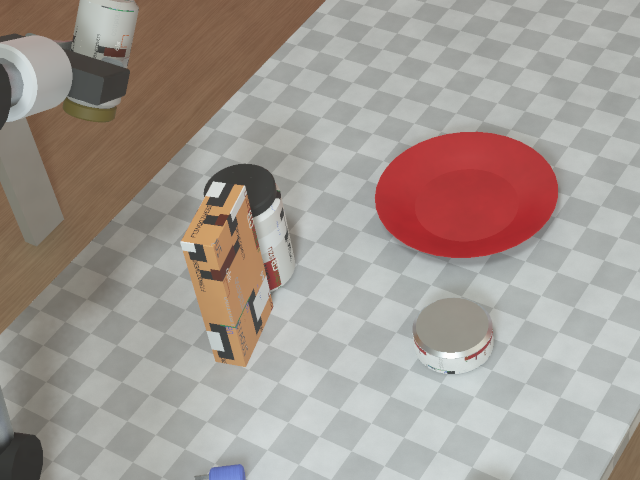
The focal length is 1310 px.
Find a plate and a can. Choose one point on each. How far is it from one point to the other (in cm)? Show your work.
Plate: pixel (466, 194), depth ≈ 156.3 cm
Can: pixel (453, 335), depth ≈ 137.2 cm
Offset across the image ≈ 15.9 cm
Depth offset = 156.3 − 137.2 = 19.1 cm
Distance = √(offset across the image² + depth offset²) = √(15.9² + 19.1²) = 24.9 cm
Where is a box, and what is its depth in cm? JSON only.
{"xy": [228, 273], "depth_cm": 133.8}
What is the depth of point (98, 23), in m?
1.317
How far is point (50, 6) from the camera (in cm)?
356.0
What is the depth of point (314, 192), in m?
1.607
